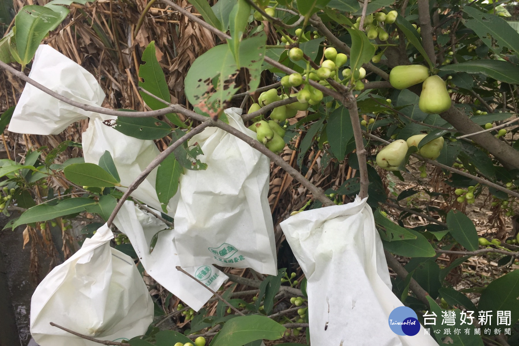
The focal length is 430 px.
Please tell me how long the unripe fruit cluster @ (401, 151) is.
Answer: About 11.8 centimeters
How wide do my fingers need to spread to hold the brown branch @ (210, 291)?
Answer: About 0.5 centimeters
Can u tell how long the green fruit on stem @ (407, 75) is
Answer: About 6.3 centimeters
